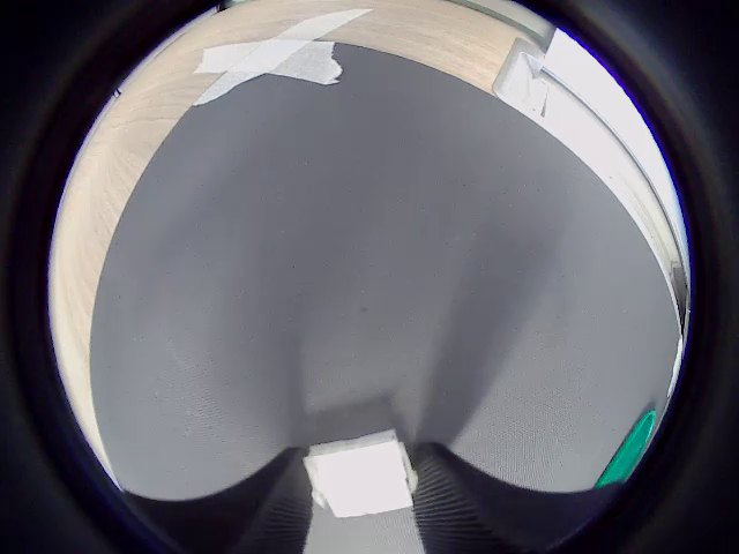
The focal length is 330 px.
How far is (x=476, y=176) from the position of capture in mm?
88

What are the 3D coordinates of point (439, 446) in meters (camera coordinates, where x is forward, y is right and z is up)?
(0.078, 0.018, -0.044)

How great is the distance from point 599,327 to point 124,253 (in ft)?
0.59

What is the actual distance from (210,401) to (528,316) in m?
0.10

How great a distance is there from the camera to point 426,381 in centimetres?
8.1

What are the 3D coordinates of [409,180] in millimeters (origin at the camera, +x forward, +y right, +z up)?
(88, 10, 30)

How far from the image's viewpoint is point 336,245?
0.09 metres

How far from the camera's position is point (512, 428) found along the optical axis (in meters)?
0.08

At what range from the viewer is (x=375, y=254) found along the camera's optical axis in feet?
0.28

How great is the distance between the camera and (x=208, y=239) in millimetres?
86

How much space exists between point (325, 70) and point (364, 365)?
105 millimetres

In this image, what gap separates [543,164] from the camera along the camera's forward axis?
0.09m

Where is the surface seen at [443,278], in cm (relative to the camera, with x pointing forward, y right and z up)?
(8.4, 1.8, 0.2)

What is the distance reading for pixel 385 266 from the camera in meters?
0.09

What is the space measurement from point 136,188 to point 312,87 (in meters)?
0.09

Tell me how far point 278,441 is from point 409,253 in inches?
2.53

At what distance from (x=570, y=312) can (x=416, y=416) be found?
5.7 centimetres

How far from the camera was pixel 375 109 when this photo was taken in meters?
0.09
